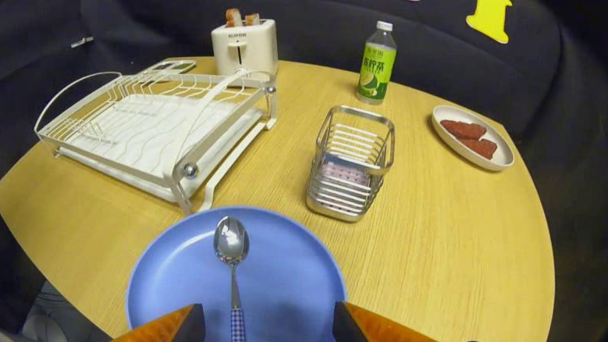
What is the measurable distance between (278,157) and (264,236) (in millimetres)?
150

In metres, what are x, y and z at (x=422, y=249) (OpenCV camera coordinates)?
(0.135, 0.093, 0.251)

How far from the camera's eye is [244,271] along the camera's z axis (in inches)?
8.45

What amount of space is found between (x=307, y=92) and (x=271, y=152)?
239mm

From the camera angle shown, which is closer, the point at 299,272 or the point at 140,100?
the point at 299,272

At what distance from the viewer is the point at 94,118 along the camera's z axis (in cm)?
42.9

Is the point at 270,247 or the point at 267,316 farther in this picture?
the point at 270,247

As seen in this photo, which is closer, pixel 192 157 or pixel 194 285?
pixel 194 285

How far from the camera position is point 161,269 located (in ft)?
0.658

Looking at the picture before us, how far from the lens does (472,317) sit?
0.605ft

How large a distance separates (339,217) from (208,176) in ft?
0.569

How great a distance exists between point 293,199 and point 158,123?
0.975ft

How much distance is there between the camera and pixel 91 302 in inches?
6.56

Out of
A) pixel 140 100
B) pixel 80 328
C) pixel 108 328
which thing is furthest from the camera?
pixel 80 328

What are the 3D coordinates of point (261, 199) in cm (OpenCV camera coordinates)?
(-4.9, 3.8, 29.5)

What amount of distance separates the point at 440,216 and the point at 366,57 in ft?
1.178

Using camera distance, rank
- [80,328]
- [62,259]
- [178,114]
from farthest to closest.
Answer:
[80,328] → [178,114] → [62,259]

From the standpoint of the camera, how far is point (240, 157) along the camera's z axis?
1.158 feet

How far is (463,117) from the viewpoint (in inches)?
19.70

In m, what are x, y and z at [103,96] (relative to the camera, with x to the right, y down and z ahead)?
(-0.541, -0.274, 0.527)

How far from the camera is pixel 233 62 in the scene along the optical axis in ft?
1.536

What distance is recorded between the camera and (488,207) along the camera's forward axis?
315 millimetres

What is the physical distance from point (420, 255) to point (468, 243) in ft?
0.276
